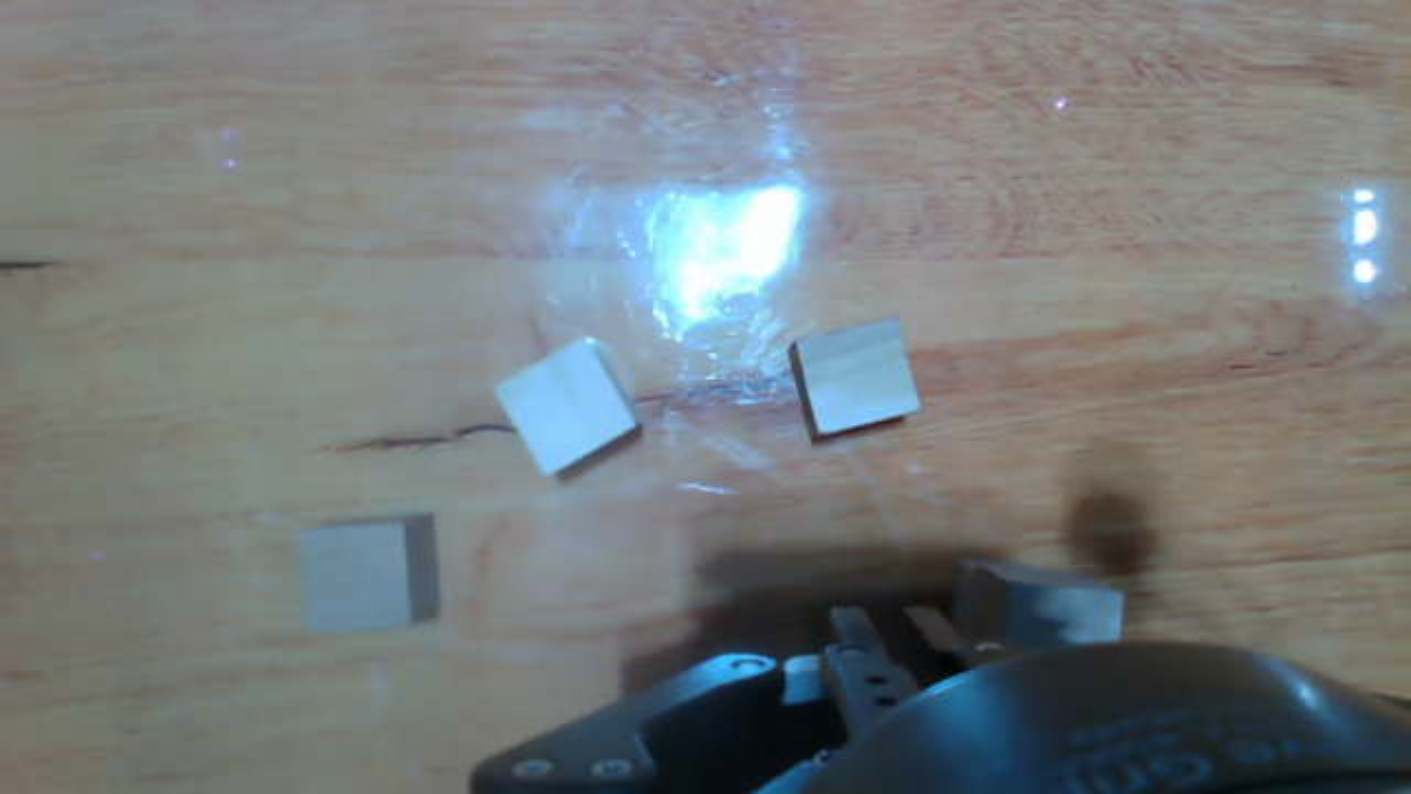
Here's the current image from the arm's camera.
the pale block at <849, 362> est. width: 3.1 cm.
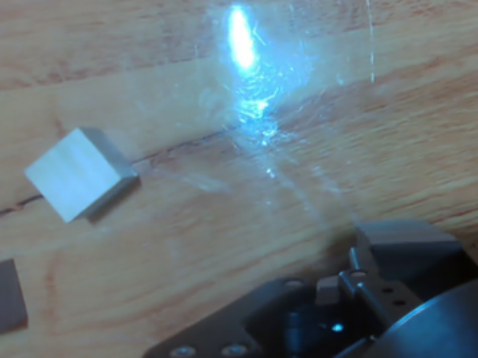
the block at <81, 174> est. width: 3.7 cm.
